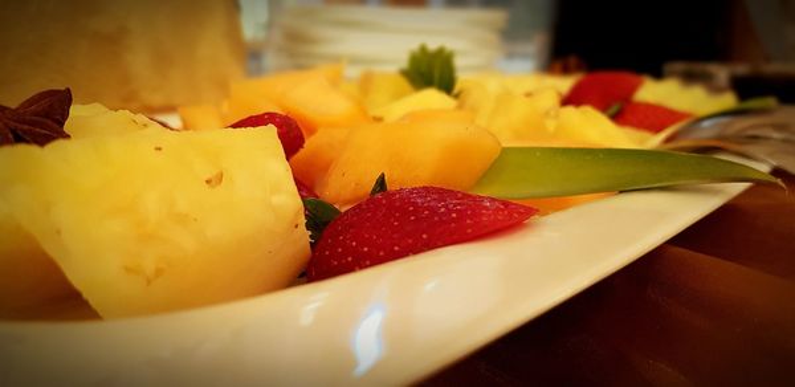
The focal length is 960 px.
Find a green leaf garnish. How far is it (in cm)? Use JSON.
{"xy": [603, 171], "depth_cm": 20.7}
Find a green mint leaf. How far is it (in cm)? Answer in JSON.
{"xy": [431, 69], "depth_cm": 38.6}
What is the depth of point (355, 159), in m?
0.210
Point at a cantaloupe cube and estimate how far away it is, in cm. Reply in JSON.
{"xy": [408, 158], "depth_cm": 20.8}
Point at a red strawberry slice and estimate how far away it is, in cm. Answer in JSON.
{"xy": [408, 227], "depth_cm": 17.3}
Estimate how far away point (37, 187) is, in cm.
14.9
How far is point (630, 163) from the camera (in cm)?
20.7
